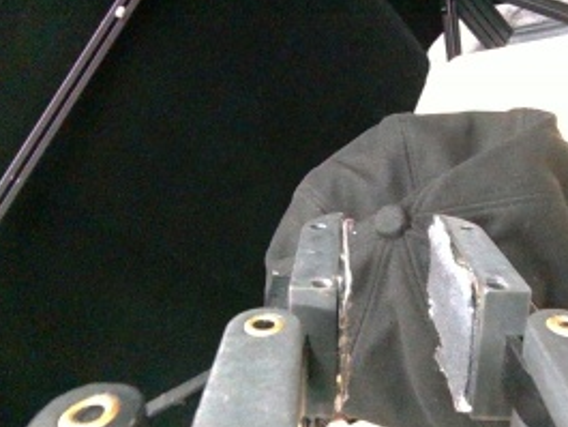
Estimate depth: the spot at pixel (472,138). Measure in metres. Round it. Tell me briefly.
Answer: 0.3 m from the camera.
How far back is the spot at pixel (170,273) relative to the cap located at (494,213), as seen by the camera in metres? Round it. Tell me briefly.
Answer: Estimated 1.1 m.
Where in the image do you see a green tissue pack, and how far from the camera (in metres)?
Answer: This image doesn't seem to have a green tissue pack in it.
